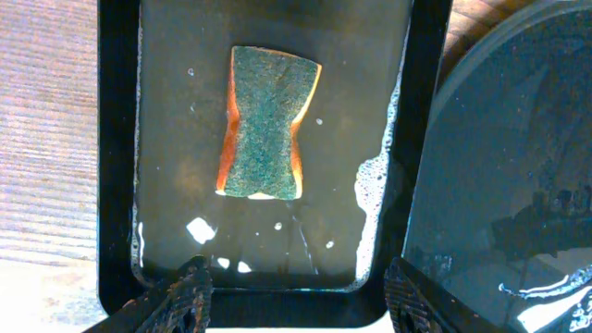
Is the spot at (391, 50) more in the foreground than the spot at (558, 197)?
yes

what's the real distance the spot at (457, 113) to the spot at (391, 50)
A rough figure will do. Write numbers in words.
seven centimetres

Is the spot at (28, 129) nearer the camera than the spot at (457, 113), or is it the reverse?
the spot at (28, 129)

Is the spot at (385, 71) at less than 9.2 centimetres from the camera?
no

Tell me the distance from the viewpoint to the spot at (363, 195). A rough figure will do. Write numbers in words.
twenty-two centimetres

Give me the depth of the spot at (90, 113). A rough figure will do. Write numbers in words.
nineteen centimetres

